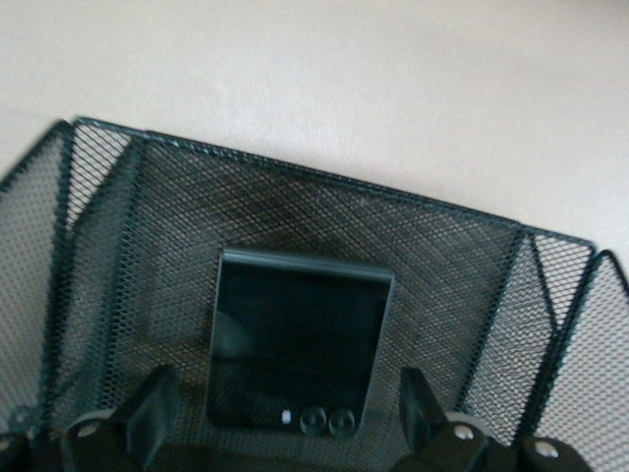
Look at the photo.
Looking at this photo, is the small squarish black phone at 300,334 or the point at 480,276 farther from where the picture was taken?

The point at 480,276

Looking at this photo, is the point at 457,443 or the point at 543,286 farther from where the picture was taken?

The point at 543,286

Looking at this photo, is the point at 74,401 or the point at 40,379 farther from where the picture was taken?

The point at 74,401

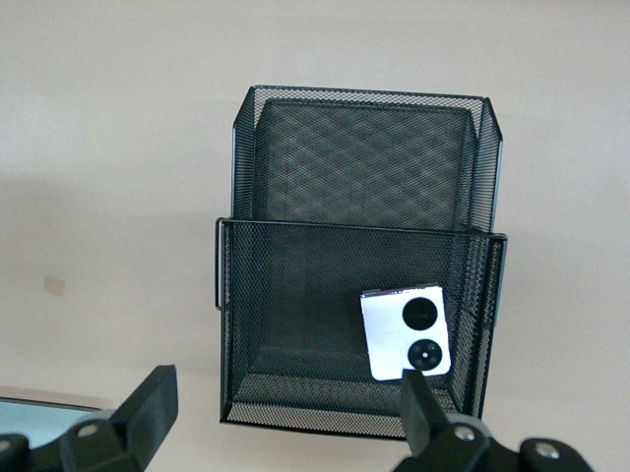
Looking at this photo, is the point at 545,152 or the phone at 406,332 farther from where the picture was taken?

The point at 545,152

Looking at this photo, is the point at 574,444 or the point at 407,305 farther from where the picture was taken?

The point at 574,444

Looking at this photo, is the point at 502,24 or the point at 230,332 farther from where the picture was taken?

The point at 502,24

